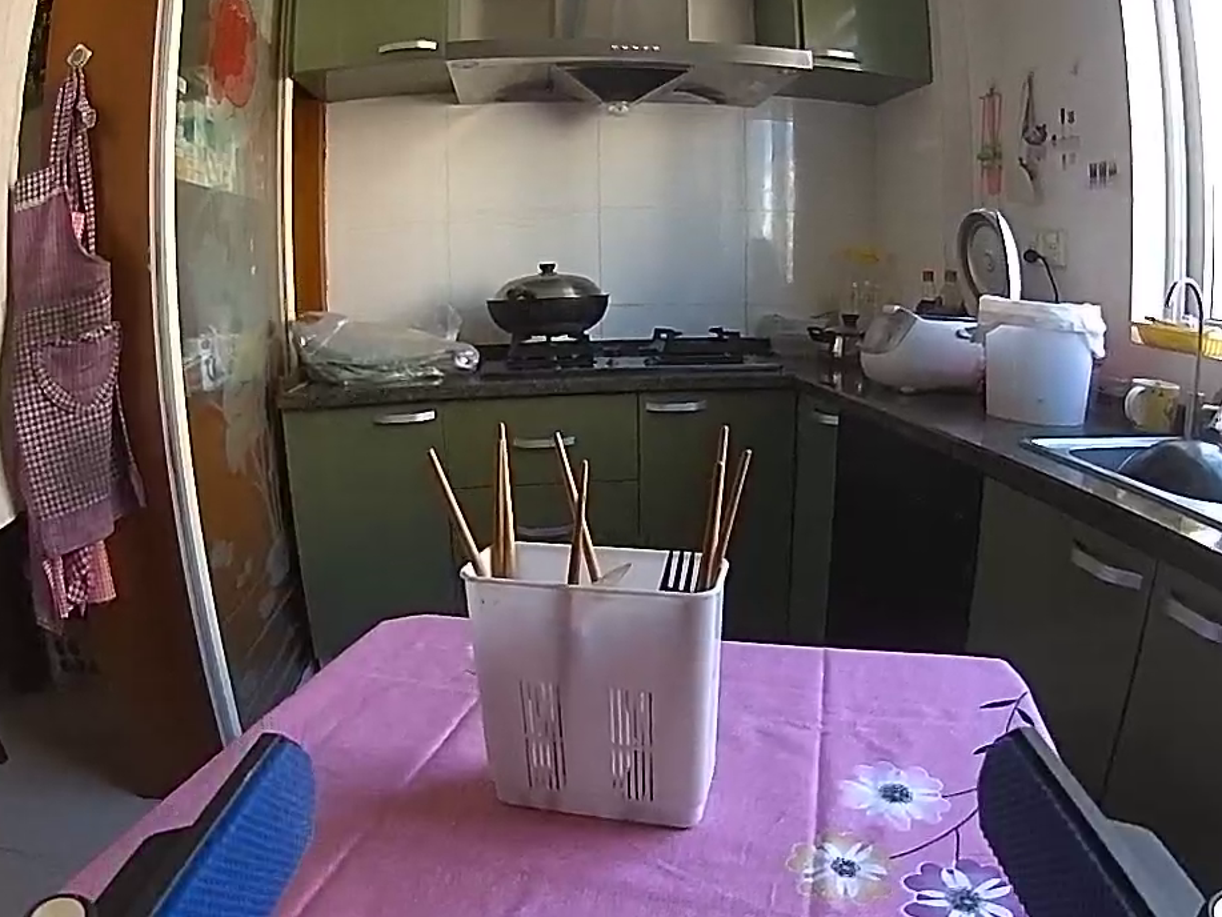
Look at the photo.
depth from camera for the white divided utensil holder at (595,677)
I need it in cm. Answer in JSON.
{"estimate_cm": 44.5}
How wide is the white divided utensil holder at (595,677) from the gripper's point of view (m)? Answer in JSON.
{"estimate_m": 0.138}
